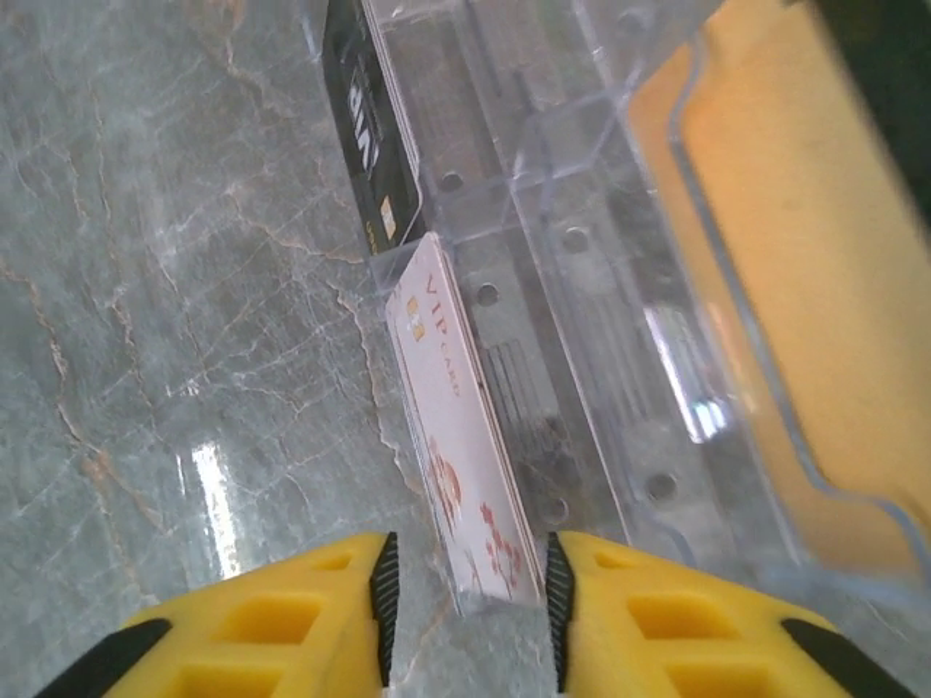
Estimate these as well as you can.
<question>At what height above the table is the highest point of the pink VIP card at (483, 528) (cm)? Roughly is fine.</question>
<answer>5 cm.</answer>
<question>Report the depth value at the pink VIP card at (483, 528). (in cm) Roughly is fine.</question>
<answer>14 cm.</answer>
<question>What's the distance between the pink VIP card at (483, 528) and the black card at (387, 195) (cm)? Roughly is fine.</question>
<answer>10 cm.</answer>
